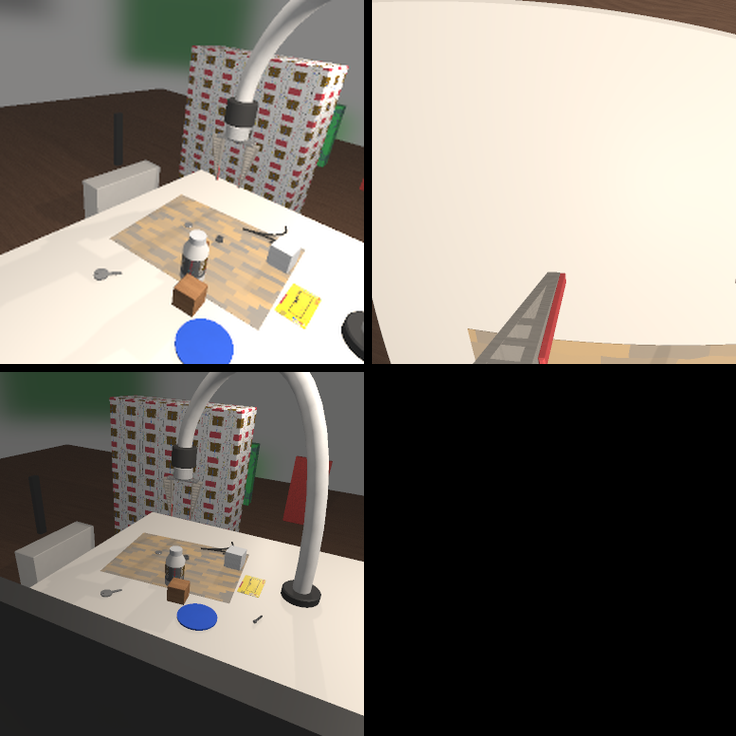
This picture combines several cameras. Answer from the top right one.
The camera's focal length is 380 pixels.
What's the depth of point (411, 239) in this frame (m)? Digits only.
0.189

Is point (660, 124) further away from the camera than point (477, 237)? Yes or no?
no

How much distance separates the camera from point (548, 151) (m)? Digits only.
0.159

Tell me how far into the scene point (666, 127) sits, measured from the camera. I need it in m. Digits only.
0.146

